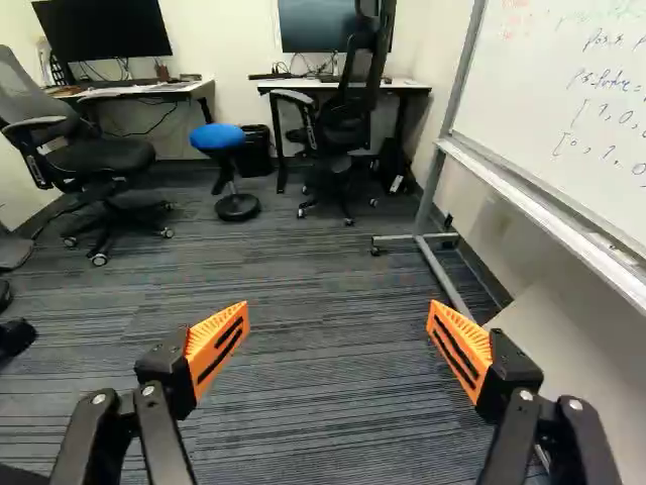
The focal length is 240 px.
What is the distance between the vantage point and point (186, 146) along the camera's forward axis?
2329 millimetres

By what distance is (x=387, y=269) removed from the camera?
1411 mm

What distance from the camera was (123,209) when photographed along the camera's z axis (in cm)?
163.4

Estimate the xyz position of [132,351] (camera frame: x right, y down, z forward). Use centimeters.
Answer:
(-85.8, 42.4, 101.9)

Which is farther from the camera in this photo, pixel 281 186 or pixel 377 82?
pixel 281 186

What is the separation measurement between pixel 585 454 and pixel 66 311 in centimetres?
177.8

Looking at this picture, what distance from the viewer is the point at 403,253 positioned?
151.6 centimetres

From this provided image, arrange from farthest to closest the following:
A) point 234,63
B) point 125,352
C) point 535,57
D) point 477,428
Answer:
1. point 234,63
2. point 125,352
3. point 477,428
4. point 535,57

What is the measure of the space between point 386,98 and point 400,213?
1.109 metres

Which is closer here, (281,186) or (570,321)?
(570,321)

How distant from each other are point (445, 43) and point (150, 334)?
7.783 feet

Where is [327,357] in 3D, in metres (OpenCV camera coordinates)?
(-0.018, 0.441, 1.013)

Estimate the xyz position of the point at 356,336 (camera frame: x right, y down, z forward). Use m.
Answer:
(0.113, 0.380, 1.083)

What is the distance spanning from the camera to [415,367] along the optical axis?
0.983 metres

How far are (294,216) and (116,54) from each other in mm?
1737

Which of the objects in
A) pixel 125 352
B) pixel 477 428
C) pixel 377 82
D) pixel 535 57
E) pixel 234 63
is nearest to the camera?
pixel 535 57

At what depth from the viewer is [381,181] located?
226.7 centimetres

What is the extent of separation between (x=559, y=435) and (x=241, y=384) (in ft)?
3.421

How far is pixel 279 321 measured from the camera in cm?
114.0

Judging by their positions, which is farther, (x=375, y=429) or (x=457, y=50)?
(x=457, y=50)

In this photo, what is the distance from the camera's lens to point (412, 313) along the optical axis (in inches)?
46.40

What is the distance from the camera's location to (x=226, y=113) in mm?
2204

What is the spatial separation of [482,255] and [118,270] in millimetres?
2061
